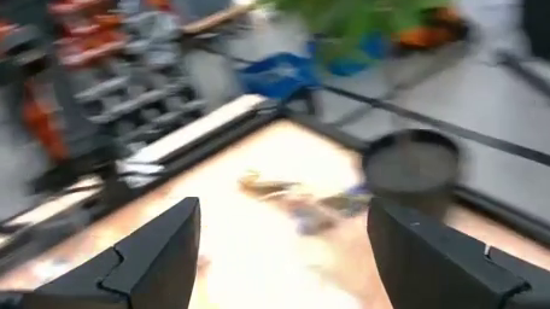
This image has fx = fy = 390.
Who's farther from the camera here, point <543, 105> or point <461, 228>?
point <543, 105>
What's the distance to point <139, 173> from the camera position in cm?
73.2 cm
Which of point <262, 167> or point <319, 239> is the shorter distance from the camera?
point <319, 239>
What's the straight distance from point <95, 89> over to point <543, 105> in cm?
239.0 cm
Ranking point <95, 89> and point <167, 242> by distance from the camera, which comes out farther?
point <95, 89>
